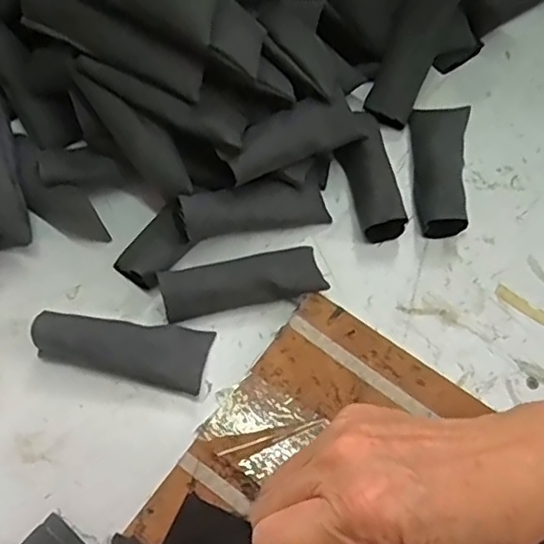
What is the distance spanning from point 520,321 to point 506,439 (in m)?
0.200

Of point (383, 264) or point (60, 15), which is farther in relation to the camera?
point (383, 264)

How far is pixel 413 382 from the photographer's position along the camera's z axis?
1.232 feet

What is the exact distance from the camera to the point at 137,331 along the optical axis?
388mm

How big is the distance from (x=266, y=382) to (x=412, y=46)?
0.269 meters

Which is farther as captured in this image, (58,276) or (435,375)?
(58,276)

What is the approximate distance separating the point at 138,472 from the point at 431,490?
0.222 metres

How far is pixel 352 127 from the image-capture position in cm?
42.7

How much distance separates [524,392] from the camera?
38.3 centimetres

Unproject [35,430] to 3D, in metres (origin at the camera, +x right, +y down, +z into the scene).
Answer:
(-0.145, 0.097, 0.379)

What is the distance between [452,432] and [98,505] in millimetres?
228

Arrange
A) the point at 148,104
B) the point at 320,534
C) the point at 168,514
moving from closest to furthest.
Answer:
1. the point at 320,534
2. the point at 168,514
3. the point at 148,104

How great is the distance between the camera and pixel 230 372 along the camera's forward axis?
1.285ft

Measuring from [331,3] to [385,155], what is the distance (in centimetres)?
11.0

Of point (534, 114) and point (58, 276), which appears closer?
point (58, 276)

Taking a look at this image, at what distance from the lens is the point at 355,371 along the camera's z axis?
1.241ft

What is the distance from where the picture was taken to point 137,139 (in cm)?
39.3

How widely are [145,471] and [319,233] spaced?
7.65 inches

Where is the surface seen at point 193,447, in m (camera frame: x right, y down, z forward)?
(-0.046, 0.104, 0.360)

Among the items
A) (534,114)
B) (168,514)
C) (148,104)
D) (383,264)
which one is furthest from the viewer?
(534,114)

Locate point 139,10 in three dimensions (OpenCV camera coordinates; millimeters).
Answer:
(-70, -139, 343)

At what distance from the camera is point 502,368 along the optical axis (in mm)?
388

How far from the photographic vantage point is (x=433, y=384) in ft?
1.229
